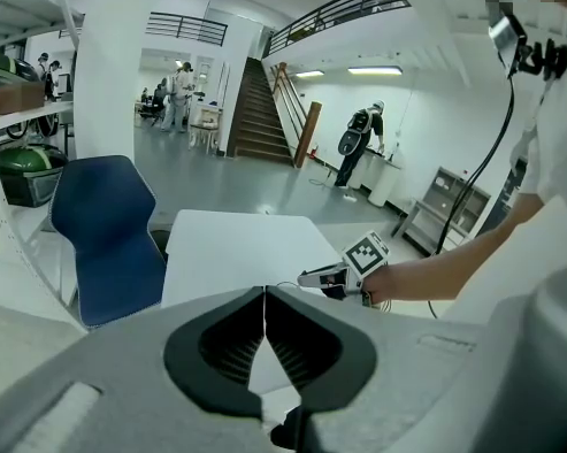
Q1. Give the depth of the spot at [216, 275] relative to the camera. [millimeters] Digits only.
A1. 473

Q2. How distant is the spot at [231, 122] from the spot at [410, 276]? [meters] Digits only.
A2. 2.812

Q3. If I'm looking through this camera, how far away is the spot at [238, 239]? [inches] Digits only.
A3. 24.4

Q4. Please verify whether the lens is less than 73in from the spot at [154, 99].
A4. No

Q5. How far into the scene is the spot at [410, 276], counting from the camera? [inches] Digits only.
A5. 10.9

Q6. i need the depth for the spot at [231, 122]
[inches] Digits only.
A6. 90.3

